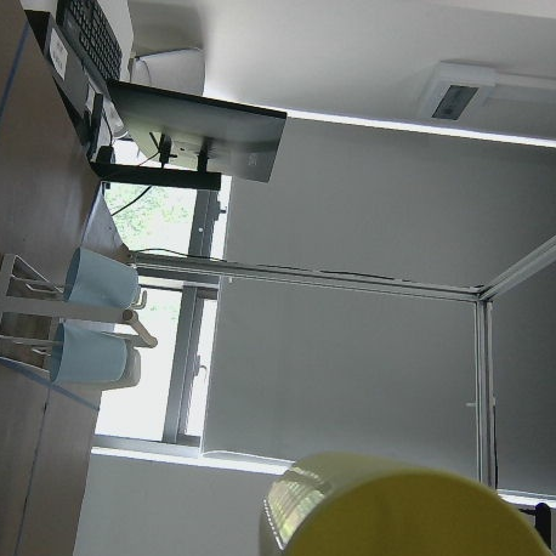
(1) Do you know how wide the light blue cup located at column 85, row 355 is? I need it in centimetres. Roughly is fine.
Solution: 7 cm.
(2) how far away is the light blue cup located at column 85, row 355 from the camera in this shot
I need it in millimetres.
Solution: 690 mm.
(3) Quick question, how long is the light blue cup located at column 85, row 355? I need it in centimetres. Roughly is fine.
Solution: 9 cm.
